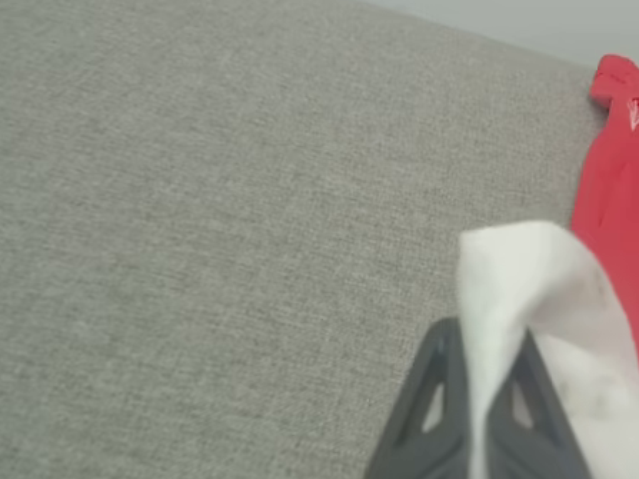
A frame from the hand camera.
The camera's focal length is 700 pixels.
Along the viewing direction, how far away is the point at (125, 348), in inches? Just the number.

6.9

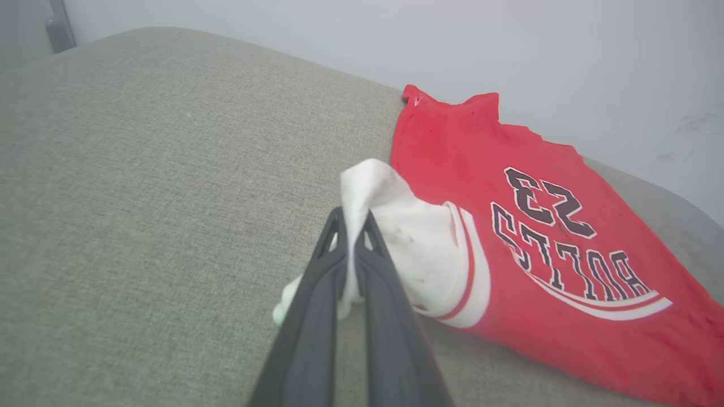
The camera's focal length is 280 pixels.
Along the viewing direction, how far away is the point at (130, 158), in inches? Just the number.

7.4

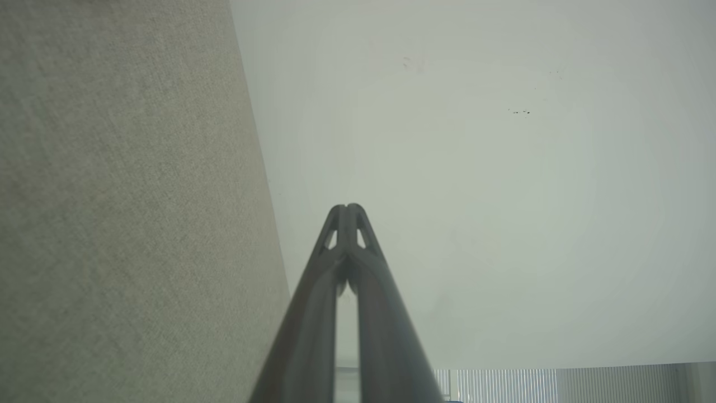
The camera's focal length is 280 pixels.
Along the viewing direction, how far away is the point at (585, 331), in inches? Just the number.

34.4

